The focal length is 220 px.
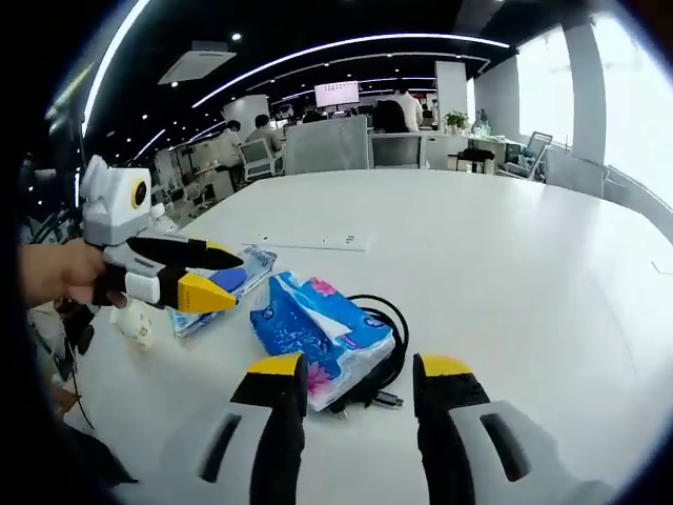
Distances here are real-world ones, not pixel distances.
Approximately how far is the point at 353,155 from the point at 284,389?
1153 mm

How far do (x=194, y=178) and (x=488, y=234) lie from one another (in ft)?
19.005

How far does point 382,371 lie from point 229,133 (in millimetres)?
4165

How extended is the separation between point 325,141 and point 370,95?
16.761 feet

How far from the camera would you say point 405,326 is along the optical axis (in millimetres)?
243

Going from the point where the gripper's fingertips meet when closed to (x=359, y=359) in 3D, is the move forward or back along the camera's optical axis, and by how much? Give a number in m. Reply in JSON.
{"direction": "forward", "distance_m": 0.034}

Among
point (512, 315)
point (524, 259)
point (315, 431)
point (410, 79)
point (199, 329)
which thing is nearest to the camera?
point (315, 431)

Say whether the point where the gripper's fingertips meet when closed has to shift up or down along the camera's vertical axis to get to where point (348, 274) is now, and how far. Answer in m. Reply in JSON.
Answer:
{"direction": "up", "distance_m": 0.029}

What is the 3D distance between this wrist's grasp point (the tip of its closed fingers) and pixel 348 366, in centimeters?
4.7

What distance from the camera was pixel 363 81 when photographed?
174.31 inches

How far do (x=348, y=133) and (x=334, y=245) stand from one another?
0.863m

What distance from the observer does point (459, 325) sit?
9.68 inches

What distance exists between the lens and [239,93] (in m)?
4.004

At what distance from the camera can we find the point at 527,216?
467 millimetres

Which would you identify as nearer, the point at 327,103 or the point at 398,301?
the point at 398,301

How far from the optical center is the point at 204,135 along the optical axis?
424.8cm

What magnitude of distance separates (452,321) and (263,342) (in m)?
0.225

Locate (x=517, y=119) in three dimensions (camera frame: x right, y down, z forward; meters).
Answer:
(2.892, -2.439, 2.512)

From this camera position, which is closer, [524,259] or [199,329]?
[199,329]

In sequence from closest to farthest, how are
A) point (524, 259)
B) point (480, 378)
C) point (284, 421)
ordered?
point (284, 421) → point (480, 378) → point (524, 259)

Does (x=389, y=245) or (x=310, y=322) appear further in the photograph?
(x=389, y=245)

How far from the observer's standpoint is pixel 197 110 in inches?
149.22

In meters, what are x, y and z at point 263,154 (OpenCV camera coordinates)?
(-1.241, -1.418, 2.618)

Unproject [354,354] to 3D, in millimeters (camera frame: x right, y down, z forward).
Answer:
(1, 75, 160)

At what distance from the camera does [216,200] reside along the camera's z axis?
13.143 ft

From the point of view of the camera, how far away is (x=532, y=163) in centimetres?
153.2

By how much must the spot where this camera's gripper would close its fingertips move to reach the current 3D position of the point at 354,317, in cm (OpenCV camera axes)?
(-1.0, 0.2, 8.1)
